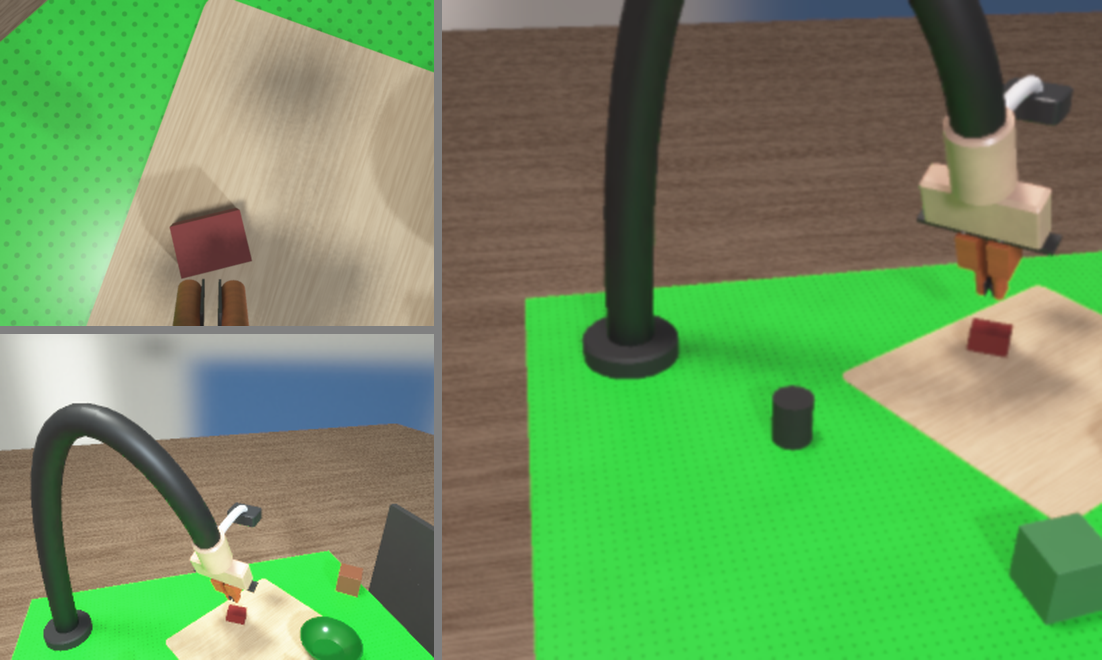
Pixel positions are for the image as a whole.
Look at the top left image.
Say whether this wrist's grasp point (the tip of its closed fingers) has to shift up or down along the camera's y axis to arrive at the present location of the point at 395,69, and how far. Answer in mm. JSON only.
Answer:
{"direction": "up", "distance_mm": 113}

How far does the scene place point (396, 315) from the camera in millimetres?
221

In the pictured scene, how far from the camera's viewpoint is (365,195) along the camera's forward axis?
0.737ft

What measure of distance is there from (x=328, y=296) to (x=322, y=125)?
0.102m

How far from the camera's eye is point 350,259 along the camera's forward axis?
222 mm

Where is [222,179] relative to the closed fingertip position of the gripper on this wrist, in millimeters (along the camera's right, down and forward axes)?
(5, -45, 73)

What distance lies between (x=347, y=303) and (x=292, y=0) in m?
0.188

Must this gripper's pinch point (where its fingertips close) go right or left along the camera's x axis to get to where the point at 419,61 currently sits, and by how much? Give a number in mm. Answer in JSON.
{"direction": "right", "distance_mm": 130}

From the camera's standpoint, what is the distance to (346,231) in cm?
22.3

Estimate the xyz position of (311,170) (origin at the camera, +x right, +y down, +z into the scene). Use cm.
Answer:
(5.8, 0.5, 22.5)

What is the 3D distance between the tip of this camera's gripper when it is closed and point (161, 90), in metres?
0.129

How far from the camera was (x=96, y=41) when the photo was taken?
227mm

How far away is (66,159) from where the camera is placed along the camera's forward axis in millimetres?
221

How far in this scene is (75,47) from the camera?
0.226 metres

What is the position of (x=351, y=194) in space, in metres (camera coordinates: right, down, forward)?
(0.082, 0.019, 0.224)

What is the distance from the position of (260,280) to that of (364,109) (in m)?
0.122

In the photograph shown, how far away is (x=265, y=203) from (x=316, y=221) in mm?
32

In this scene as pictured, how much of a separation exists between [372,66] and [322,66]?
0.105 feet

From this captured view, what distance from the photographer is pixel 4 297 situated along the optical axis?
0.704 feet

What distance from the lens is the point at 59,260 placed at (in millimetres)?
217

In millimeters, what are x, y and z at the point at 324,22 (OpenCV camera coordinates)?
(68, -89, 233)

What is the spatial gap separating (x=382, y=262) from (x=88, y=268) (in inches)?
6.90
